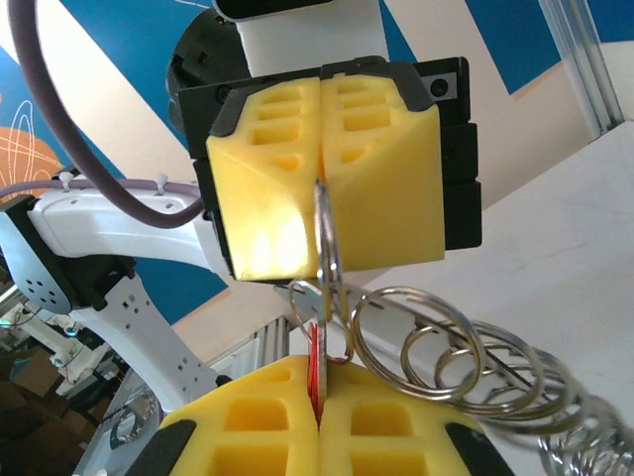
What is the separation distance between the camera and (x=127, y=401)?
96.1cm

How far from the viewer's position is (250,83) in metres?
0.126

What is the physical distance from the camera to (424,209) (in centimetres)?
7.6

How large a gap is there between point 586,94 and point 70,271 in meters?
0.822

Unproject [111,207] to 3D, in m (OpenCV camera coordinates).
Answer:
(-0.155, -0.023, 0.295)

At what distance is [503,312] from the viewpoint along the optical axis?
497 millimetres

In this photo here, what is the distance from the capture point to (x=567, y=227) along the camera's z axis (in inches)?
21.40

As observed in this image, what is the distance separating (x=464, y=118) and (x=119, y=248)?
0.927ft

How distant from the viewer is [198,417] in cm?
6.4

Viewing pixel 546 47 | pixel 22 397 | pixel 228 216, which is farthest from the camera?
pixel 22 397

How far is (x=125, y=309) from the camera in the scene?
41.2cm

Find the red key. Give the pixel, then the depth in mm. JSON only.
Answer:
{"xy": [315, 367], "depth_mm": 77}

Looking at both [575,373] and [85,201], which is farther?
[575,373]

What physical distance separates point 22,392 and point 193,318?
232.4 cm

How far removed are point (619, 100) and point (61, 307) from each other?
87.2cm

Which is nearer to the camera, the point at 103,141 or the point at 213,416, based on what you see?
the point at 213,416

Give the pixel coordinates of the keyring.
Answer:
(326,238)

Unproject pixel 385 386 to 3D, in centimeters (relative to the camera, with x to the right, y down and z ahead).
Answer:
(1.4, 2.9, 7.6)

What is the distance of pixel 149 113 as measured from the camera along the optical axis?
2.184ft
